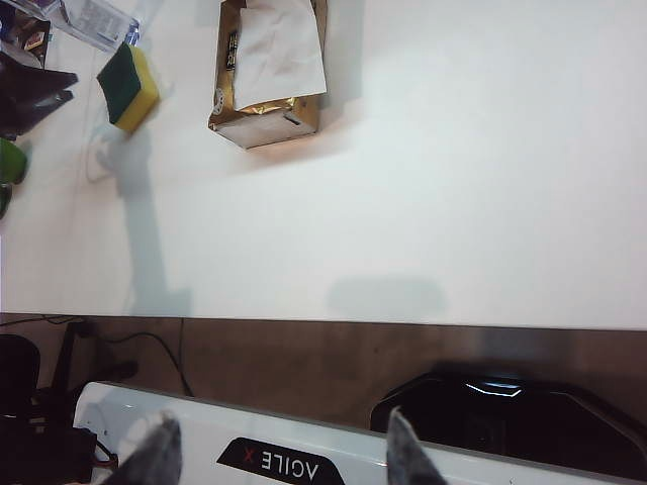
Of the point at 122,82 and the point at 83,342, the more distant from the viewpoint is the point at 83,342.
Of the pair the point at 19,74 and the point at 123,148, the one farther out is the point at 123,148.
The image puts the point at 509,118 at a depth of 33.5 cm.
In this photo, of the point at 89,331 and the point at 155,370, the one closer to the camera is the point at 155,370.
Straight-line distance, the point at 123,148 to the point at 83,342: 174.5 cm.
